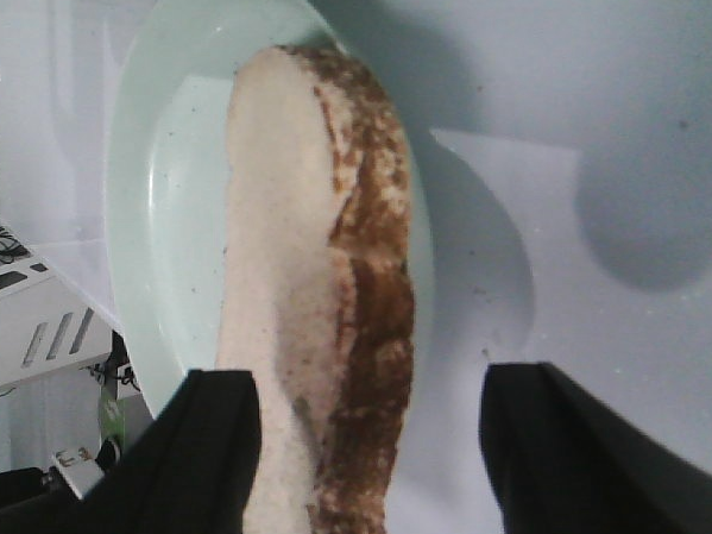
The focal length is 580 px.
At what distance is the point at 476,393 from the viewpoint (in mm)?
155

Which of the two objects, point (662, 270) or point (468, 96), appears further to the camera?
point (468, 96)

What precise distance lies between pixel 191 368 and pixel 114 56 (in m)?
0.163

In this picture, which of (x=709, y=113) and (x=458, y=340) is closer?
(x=709, y=113)

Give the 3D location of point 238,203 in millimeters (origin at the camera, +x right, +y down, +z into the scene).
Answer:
(-34, -18, 168)

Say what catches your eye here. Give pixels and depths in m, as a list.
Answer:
- bread (293,280): 0.132 m

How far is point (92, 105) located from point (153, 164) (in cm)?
9.7

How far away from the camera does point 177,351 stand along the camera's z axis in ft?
0.869

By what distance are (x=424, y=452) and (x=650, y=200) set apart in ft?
0.305

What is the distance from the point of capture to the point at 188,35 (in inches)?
8.44

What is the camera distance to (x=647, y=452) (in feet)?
0.258

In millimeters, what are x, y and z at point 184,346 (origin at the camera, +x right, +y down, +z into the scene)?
(-76, 35, 262)

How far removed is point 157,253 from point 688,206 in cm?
22.0

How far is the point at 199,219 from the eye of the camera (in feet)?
0.789

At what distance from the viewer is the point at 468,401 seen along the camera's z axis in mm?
157

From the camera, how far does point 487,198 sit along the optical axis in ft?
0.477

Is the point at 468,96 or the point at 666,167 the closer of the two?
the point at 666,167

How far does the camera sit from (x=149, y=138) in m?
0.254
